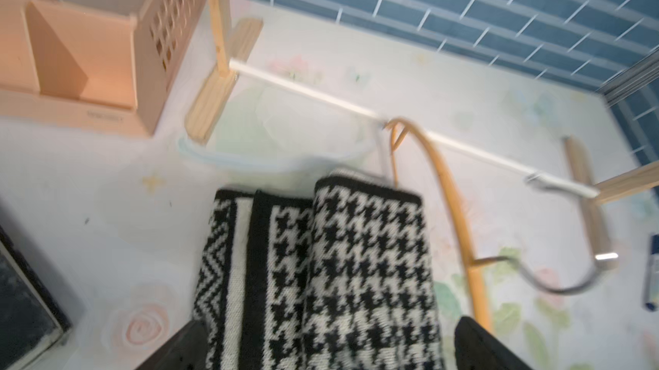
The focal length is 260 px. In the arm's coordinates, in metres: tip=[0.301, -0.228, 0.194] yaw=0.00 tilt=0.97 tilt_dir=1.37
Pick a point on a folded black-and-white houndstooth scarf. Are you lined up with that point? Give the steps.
Folded black-and-white houndstooth scarf: pixel (364, 248)
Where the gripper would land if it went straight down: (280, 319)
Offset right in the picture ≈ 0.074 m
Offset up in the picture ≈ 0.058 m
Picture right, in the arm's axes = (cos(yaw), sin(yaw)) = (cos(0.00), sin(0.00)) = (1.000, 0.000)
Picture up, in the arm's axes = (-sin(yaw), cos(yaw)) = (0.000, 1.000)
Move = offset right * picture right + offset up * picture up = 0.074 * (1.000, 0.000) + 0.058 * (0.000, 1.000) = (0.074, 0.058) m
Target = tip + move = (0.301, -0.228) + (0.074, 0.058) = (0.375, -0.170) m
Length of the move = sqrt(0.074^2 + 0.058^2) = 0.094 m
Lined up (within 0.02 m)? 0.094 >= 0.02, so no
